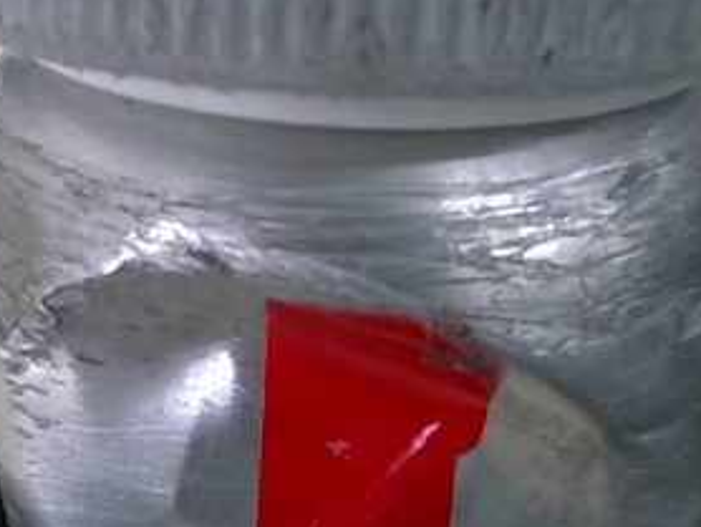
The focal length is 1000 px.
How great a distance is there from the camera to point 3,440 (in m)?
0.062

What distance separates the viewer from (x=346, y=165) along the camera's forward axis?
0.176 ft

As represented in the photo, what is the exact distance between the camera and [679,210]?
0.061 meters

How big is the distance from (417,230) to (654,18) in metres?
0.016

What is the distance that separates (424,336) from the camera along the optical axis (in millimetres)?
55

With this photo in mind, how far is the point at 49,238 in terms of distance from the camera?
0.186 ft

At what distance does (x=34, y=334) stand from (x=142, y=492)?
0.038ft

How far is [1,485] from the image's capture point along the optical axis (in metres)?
0.065

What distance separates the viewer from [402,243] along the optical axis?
0.179 feet

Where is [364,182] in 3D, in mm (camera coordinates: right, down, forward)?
(1, -4, 54)

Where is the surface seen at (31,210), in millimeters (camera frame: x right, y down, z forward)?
(-19, -3, 57)

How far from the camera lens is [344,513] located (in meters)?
0.056

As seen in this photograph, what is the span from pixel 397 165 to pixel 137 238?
0.048 ft

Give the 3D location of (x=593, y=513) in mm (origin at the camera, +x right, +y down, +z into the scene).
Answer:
(14, 15, 59)

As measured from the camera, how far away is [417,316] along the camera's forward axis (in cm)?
5.5
